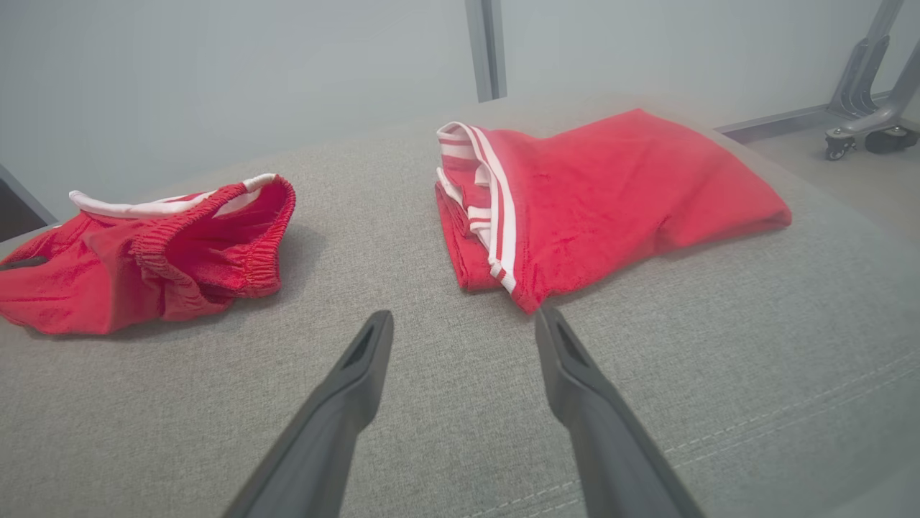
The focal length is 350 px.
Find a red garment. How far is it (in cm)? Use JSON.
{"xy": [570, 203], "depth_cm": 22.2}
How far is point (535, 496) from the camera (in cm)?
15.5
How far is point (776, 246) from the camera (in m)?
0.219
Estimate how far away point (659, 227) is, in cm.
20.8
